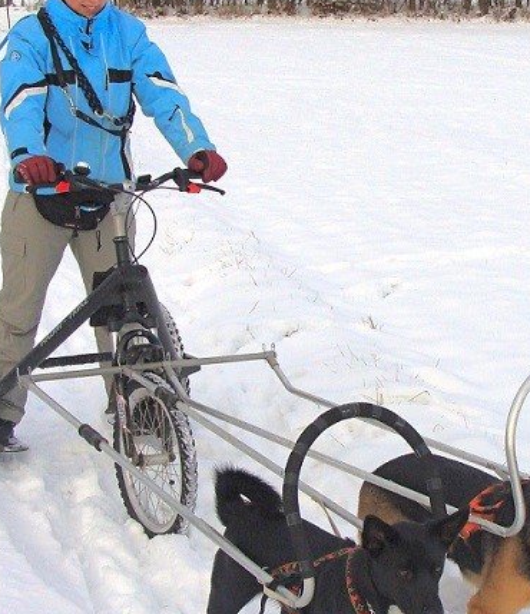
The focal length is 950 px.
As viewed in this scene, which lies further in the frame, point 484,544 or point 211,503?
point 211,503

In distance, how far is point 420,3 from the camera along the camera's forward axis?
44.4 meters

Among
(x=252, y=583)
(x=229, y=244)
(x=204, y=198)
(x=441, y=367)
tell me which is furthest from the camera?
(x=204, y=198)

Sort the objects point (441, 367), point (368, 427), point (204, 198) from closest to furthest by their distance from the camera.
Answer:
point (368, 427), point (441, 367), point (204, 198)

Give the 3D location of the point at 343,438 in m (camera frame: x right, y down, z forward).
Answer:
(0.40, 0.68, 4.81)

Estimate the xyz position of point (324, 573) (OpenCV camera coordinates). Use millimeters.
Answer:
(177, 797, 2793)

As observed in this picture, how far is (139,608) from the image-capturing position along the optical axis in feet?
11.3

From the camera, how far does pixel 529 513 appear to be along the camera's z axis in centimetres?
288

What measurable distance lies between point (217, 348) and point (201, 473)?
1750 mm

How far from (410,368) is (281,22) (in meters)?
32.7

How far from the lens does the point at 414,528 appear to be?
2.52 metres

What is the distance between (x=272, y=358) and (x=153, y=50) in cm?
152

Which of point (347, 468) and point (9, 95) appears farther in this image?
point (9, 95)

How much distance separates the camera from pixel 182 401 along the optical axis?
3791 mm

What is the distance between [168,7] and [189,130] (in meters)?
43.9

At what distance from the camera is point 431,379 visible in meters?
5.52

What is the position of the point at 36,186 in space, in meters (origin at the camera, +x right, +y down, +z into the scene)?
(-0.91, -0.48, 3.80)

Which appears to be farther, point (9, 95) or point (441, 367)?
point (441, 367)

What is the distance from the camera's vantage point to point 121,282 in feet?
13.3

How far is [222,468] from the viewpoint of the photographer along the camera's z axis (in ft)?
10.0

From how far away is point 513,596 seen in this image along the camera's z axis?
2830 millimetres

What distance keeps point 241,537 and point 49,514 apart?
4.71 ft

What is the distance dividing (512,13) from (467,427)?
3299 cm
